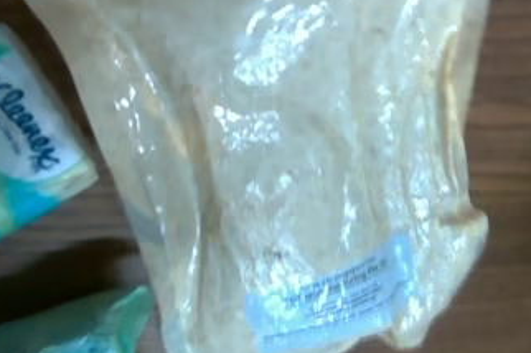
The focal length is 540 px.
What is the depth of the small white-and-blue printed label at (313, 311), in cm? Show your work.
True span: about 6.7 cm
Edges: (256, 335), (407, 273)
Span in the image = sqrt((407 - 256)^2 + (335 - 273)^2) = 163 px
Depth = focal length * true span / span in the image = 540 * 6.7 / 163 = 22.2 cm
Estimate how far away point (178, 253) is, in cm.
19.1
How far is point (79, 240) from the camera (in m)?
0.202
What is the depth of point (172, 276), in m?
0.196
